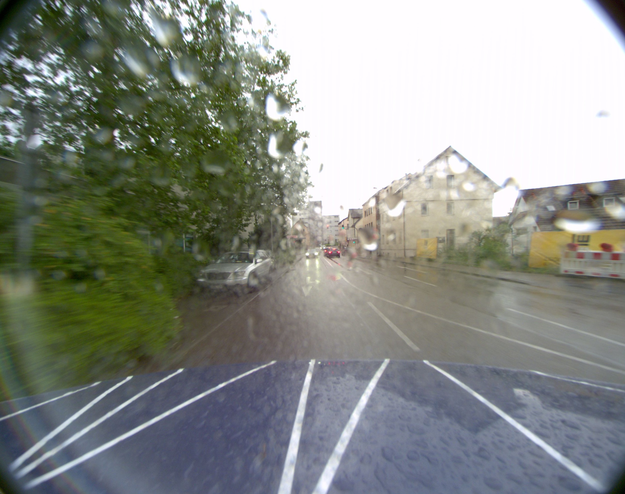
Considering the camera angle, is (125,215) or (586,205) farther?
(586,205)

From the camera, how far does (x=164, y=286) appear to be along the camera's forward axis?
6865mm

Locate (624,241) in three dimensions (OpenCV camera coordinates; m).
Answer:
(11.57, -0.31, 8.18)

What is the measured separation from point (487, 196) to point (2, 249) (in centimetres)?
3079

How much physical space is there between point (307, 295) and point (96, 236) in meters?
5.86

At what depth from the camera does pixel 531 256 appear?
10881 millimetres

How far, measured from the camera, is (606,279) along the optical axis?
26.0ft

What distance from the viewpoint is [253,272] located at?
8.47 meters

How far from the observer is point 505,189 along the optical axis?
2288cm

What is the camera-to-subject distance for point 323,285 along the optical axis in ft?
32.9

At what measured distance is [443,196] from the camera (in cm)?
2326

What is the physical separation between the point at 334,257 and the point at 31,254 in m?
33.7

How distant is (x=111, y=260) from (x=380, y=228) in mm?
33354

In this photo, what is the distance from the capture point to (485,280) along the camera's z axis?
33.3ft

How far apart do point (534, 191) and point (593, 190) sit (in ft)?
17.6

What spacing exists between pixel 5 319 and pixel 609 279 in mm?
14713

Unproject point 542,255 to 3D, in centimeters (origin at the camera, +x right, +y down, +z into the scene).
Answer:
(1093, 30, 1049)

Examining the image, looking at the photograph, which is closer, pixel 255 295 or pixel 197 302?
pixel 197 302

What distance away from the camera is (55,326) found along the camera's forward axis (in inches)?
81.2

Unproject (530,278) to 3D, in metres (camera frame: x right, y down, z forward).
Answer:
(9.50, 1.29, 9.61)

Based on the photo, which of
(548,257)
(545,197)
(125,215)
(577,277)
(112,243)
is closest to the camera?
(112,243)

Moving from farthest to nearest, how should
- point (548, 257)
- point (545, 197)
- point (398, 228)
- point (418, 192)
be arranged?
point (545, 197)
point (398, 228)
point (418, 192)
point (548, 257)

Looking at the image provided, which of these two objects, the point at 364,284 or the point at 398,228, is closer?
the point at 364,284
